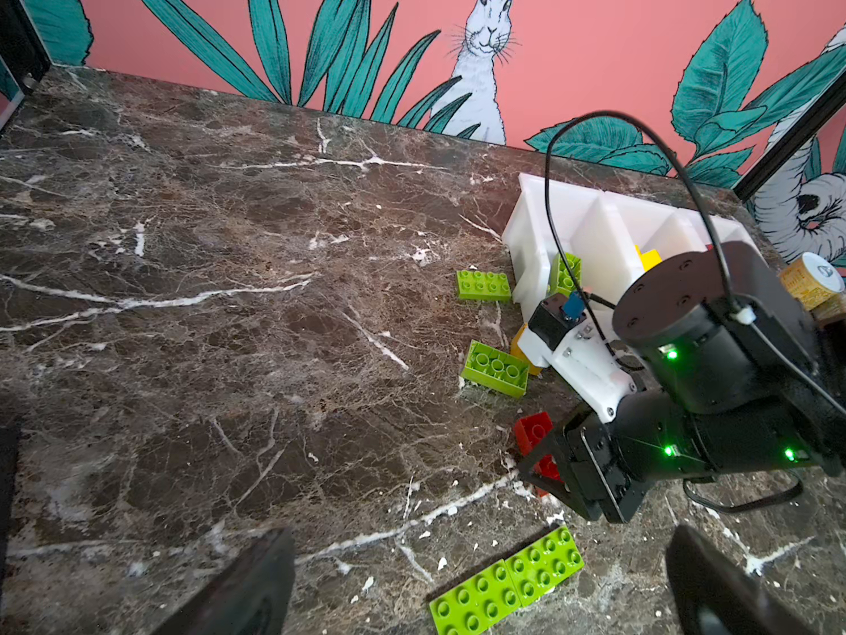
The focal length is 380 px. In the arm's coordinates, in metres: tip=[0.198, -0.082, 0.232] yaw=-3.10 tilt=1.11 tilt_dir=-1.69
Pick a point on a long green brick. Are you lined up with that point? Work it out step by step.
Long green brick: at (478, 285)
Spot straight below the gripper: (374, 598)
Gap right in the picture ≈ 0.075 m
Gap up in the picture ≈ 0.278 m
Picture right, in the arm's axes = (cos(yaw), sin(yaw)) = (cos(-3.10), sin(-3.10)) = (-0.999, -0.042)
Picture up, in the arm's axes = (-sin(yaw), cos(yaw)) = (0.042, -0.999)
Move = gap right × picture right + gap up × picture up = 0.075 × (-0.999, -0.042) + 0.278 × (0.042, -0.999) = (-0.063, -0.281) m
Target = tip + move = (0.198, -0.082) + (-0.063, -0.281) = (0.135, -0.363) m
Distance to move = √((-0.063)² + (-0.281)²) = 0.288 m
Lined up (within 0.02 m)? 0.288 ≥ 0.02, so no
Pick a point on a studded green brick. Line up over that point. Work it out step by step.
Studded green brick: at (496, 370)
Spot straight below the gripper: (374, 598)
Gap right in the picture ≈ 0.093 m
Gap up in the picture ≈ 0.178 m
Picture right, in the arm's axes = (cos(yaw), sin(yaw)) = (cos(-3.10), sin(-3.10)) = (-0.999, -0.042)
Picture up, in the arm's axes = (-sin(yaw), cos(yaw)) = (0.042, -0.999)
Move = gap right × picture right + gap up × picture up = 0.093 × (-0.999, -0.042) + 0.178 × (0.042, -0.999) = (-0.085, -0.182) m
Target = tip + move = (0.198, -0.082) + (-0.085, -0.182) = (0.113, -0.264) m
Distance to move = √((-0.085)² + (-0.182)²) = 0.201 m
Lined up already (within 0.02 m)? 0.201 ≥ 0.02, so no
